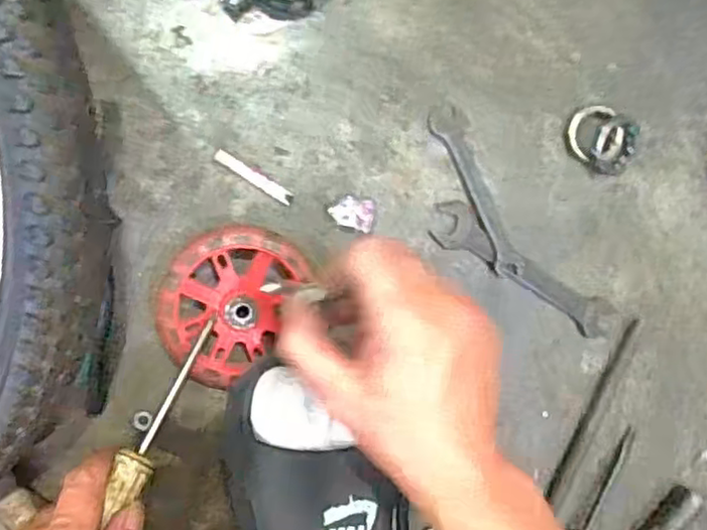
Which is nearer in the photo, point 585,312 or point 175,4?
point 175,4

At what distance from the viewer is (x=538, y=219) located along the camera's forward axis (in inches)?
18.92

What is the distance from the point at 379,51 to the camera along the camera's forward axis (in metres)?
0.444

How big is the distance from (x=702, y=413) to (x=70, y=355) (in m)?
0.446

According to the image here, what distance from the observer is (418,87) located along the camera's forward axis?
45.2 centimetres

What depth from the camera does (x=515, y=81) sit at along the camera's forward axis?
465mm

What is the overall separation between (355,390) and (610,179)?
0.256 m

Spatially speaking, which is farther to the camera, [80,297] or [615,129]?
[615,129]

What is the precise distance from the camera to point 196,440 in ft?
1.425

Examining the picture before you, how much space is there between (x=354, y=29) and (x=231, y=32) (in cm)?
7.7

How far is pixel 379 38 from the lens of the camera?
1.455ft

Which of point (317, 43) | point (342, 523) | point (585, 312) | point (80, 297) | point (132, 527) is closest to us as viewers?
point (80, 297)

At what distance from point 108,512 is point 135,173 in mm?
206

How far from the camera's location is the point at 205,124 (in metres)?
0.427

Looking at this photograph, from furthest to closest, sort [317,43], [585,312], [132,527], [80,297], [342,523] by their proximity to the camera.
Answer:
1. [585,312]
2. [317,43]
3. [342,523]
4. [132,527]
5. [80,297]

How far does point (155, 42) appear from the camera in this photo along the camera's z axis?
0.416 m

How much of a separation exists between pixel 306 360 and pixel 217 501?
0.160 meters

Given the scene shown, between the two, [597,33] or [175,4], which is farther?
[597,33]

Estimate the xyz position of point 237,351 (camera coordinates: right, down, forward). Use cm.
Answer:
(-7.5, 5.6, 42.9)

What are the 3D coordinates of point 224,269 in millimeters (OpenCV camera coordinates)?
(-81, 3, 417)

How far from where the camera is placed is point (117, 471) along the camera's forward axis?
353 millimetres

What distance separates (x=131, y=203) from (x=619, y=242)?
0.329m

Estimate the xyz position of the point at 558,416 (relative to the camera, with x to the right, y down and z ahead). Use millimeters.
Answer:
(141, 108, 497)
